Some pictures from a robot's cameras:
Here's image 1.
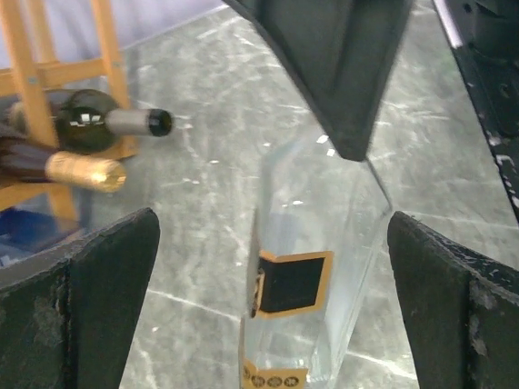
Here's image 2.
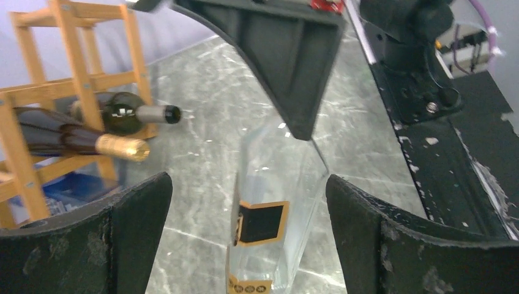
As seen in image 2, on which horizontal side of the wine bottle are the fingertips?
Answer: Right.
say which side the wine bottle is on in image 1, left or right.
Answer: Left.
